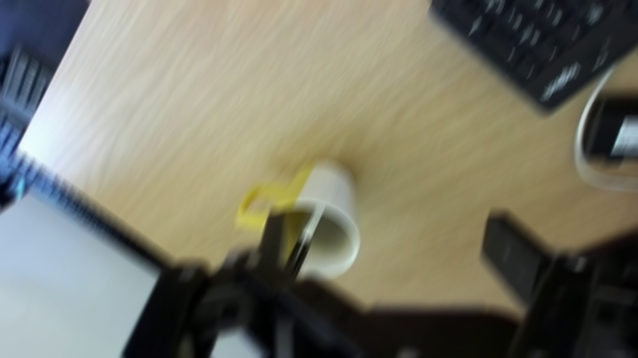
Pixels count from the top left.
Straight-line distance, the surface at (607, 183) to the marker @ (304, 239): thirty-one centimetres.
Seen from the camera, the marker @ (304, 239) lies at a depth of thirty-eight centimetres.
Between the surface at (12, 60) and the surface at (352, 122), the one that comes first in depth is the surface at (352, 122).
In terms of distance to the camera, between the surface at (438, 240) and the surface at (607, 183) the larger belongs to the surface at (438, 240).
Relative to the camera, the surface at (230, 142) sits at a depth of forty-three centimetres.
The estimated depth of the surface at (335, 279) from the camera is fifty-four centimetres.
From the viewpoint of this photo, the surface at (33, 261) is sixty-three centimetres away.
